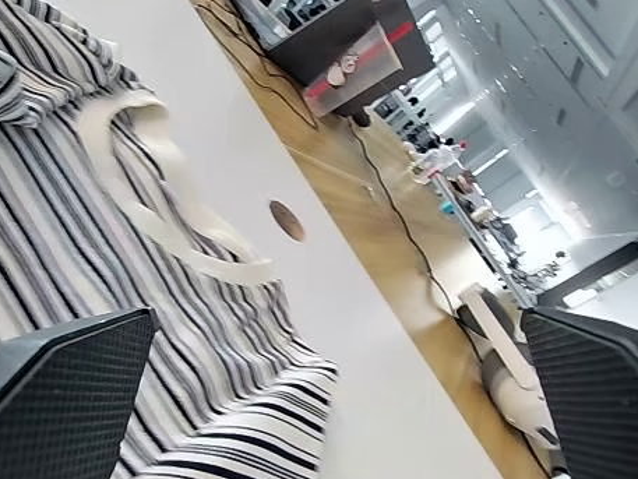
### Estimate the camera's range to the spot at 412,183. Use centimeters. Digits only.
117.9

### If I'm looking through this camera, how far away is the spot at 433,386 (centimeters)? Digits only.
41.2

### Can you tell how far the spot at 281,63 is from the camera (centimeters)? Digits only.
77.8

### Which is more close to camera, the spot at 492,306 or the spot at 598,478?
spot at 598,478

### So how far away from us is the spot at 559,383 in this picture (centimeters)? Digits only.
7.9

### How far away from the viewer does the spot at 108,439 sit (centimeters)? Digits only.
7.9

